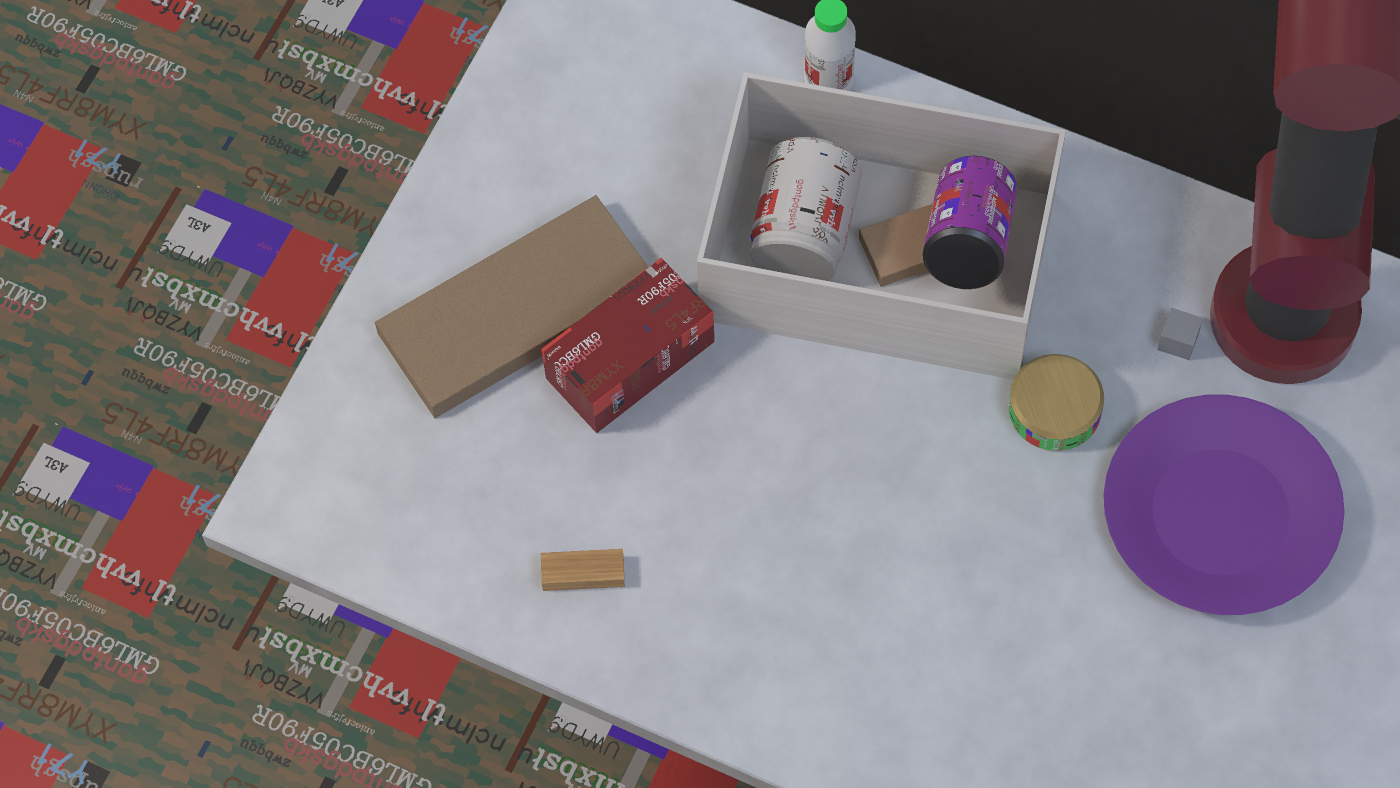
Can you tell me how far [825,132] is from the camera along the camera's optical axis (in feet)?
9.981

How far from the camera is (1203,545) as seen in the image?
290.2 centimetres

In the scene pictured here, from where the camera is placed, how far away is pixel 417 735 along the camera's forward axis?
3.735m

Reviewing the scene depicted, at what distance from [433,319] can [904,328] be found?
435mm

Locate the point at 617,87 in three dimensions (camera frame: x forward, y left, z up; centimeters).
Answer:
(311.8, 7.9, 29.5)

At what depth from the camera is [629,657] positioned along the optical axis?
9.427 feet

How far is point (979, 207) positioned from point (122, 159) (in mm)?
1506

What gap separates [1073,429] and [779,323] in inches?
11.31

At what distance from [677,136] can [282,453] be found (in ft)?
1.597

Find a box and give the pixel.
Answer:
(509, 306)

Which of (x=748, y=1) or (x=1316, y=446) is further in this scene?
(x=748, y=1)

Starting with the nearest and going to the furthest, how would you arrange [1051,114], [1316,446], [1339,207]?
[1339,207], [1316,446], [1051,114]

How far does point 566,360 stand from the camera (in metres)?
2.925

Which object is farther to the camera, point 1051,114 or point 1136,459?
point 1051,114

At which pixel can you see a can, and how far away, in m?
[970, 222], 2.906 m

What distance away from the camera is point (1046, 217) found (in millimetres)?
2913

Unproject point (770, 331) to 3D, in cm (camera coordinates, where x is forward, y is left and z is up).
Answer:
(300.0, -6.5, 5.8)

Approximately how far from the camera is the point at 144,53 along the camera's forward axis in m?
4.126

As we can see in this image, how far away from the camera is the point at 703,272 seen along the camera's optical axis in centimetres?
292.0
